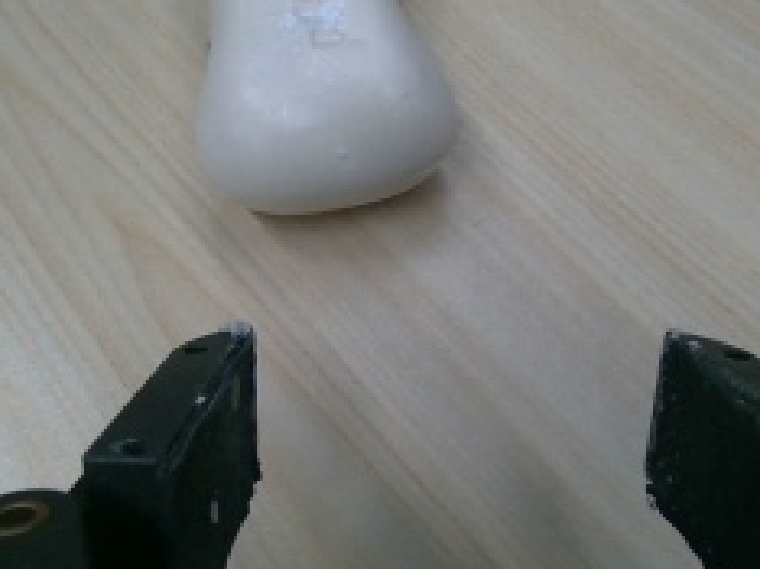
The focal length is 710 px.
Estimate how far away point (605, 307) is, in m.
0.145
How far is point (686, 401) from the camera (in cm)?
9.0
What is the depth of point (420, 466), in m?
0.133
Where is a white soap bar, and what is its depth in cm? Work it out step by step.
Location: (326, 131)
Opposite edges: (207, 77), (437, 62)
Span in the image = √((437 - 207)² + (77 - 62)²) = 230 px
Real span ≈ 4.5 cm
Depth = focal length · real span / span in the image = 710 · 4.5 / 230 = 13.9 cm
